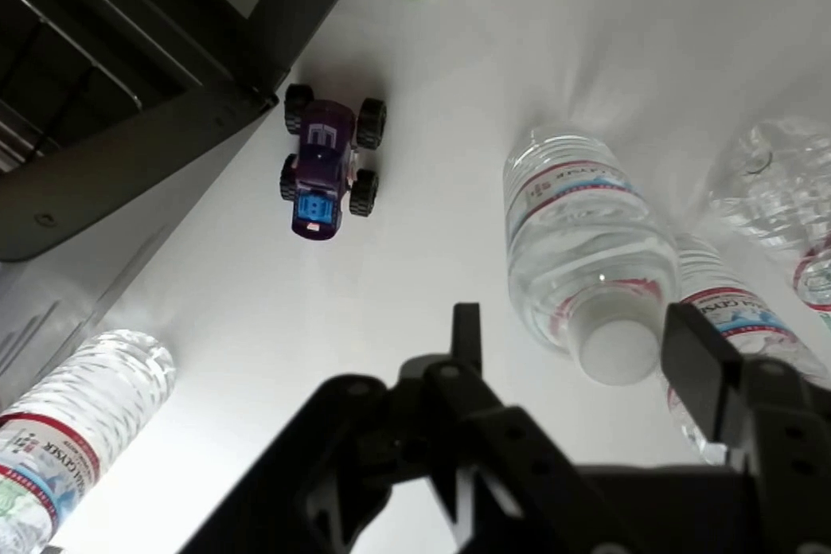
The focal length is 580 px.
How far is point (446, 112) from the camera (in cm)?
35.3
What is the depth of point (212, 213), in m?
0.388
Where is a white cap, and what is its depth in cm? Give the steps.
Location: (615, 321)
Edges: (610, 385), (617, 288)
Apparent span = sqrt((617 - 610)^2 + (385 - 288)^2) = 97 px
Real span ≈ 3.1 cm
Distance = focal length * real span / apparent span = 580 * 3.1 / 97 = 18.5 cm
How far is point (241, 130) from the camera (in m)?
0.296
